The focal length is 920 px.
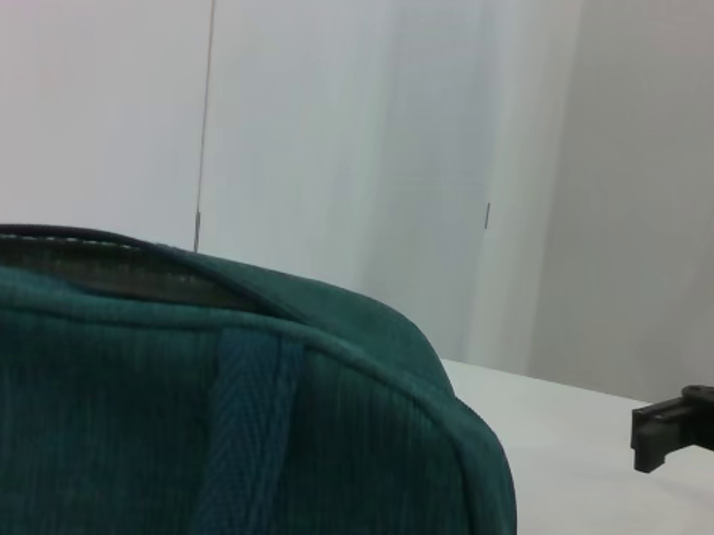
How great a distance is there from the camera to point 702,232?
1.552m

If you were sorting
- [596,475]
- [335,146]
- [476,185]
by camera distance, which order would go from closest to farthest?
1. [596,475]
2. [335,146]
3. [476,185]

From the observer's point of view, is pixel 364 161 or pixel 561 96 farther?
pixel 561 96

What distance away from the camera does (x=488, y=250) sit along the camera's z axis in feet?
4.620

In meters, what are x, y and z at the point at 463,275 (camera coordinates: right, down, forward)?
(0.154, 0.011, 1.331)

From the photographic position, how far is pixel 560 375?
165.0 centimetres

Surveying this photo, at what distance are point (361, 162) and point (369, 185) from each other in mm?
34

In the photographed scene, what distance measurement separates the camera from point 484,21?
1.234 m

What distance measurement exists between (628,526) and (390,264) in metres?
0.562

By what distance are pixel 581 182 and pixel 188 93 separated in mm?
1027

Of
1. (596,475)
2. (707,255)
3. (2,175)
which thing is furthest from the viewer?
(707,255)

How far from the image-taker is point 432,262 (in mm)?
1227

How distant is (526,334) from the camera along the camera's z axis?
1.631 metres

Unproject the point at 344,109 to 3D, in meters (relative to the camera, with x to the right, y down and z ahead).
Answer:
(-0.012, -0.163, 0.956)

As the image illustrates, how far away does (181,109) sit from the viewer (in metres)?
0.732

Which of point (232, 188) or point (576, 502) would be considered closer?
point (576, 502)

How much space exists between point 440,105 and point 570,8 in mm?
519

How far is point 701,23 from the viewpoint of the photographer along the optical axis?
60.35 inches

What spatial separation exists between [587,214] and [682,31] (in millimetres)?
339

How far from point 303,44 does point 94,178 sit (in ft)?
0.931

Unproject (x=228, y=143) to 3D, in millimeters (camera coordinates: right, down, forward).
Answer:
(-110, -106, 793)

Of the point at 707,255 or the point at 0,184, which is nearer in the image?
the point at 0,184

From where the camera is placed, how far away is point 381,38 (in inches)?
39.14
